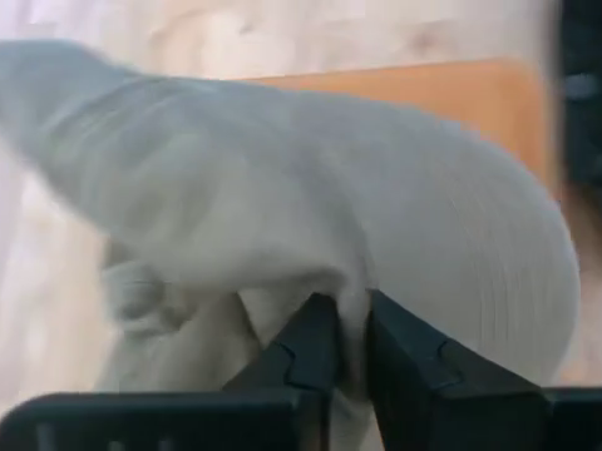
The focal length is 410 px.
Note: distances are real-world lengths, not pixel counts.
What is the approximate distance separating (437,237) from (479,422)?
76 mm

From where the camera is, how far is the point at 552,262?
125 millimetres

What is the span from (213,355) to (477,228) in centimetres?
8.4

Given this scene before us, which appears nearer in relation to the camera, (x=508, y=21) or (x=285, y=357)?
(x=285, y=357)

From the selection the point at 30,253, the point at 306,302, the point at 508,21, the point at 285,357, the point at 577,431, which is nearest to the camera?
the point at 577,431

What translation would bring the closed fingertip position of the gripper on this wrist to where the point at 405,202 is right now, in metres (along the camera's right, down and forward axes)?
(0.019, -0.027, 0.006)

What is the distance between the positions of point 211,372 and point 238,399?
81mm

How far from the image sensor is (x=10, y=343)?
0.278 metres

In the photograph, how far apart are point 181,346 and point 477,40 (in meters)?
0.258

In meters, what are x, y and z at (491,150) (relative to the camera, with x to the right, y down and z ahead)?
(0.058, -0.023, 0.123)

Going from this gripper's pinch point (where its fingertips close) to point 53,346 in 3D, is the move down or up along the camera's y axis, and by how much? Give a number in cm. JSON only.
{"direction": "down", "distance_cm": 6.1}

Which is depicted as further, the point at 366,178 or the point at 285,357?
the point at 366,178

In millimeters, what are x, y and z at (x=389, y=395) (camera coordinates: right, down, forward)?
(17, 33, 77)

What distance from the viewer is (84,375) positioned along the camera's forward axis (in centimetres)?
26.0

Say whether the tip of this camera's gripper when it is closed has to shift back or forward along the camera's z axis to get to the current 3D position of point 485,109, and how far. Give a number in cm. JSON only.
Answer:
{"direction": "forward", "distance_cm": 8.7}

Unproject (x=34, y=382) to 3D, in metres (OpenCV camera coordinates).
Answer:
(-0.177, 0.104, 0.266)

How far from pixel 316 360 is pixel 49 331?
0.275 m

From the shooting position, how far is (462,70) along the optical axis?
0.196m

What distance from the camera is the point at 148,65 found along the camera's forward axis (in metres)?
0.315

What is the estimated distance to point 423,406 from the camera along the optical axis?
0.061m

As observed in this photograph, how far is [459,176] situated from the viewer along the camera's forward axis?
0.395 ft

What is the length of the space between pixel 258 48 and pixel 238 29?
0.026 meters

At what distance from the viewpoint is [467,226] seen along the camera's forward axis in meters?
0.119

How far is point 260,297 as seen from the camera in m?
0.106

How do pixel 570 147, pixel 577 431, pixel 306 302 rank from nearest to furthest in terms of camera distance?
pixel 577 431 → pixel 306 302 → pixel 570 147

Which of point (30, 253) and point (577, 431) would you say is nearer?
point (577, 431)

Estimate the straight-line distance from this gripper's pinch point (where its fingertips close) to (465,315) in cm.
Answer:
4.0
